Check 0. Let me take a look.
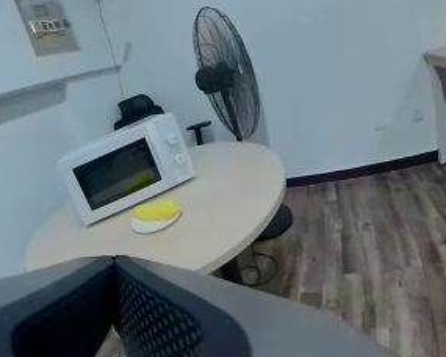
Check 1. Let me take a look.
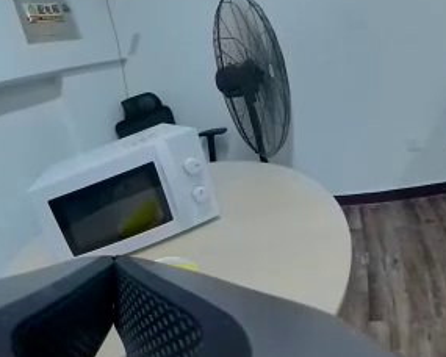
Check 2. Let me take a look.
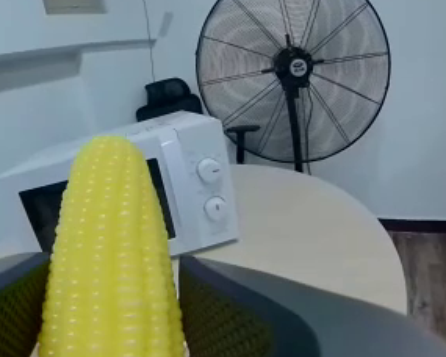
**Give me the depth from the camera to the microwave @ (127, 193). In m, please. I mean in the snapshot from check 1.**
The microwave @ (127, 193) has a depth from the camera of 0.52m.

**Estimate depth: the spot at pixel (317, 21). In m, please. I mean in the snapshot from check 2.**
From the lens, the spot at pixel (317, 21) is about 0.81m away.

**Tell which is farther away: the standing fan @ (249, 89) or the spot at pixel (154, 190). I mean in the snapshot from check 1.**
Between the standing fan @ (249, 89) and the spot at pixel (154, 190), the greater distance from the camera belongs to the standing fan @ (249, 89).

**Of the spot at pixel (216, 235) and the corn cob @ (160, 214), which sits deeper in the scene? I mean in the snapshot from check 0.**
When the spot at pixel (216, 235) and the corn cob @ (160, 214) are compared by camera distance, the farther is the corn cob @ (160, 214).

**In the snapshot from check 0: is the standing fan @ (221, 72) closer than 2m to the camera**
Yes.

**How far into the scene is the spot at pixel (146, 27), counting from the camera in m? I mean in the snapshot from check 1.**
The spot at pixel (146, 27) sits 1.56m from the camera.

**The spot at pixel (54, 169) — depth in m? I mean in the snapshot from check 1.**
From the lens, the spot at pixel (54, 169) is about 0.57m away.

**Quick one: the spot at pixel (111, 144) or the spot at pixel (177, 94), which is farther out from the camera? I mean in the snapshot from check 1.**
Of the spot at pixel (177, 94) and the spot at pixel (111, 144), the more distant from the viewpoint is the spot at pixel (177, 94).

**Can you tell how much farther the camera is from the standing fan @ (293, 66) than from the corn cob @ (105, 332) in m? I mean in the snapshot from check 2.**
The standing fan @ (293, 66) sits deeper in the scene than the corn cob @ (105, 332), by 0.85m.

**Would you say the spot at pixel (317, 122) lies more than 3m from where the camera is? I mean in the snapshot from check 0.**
No.

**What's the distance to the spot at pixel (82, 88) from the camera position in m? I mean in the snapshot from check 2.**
The depth of the spot at pixel (82, 88) is 1.20m.

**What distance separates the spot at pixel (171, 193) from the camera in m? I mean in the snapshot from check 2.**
From the lens, the spot at pixel (171, 193) is about 0.42m away.

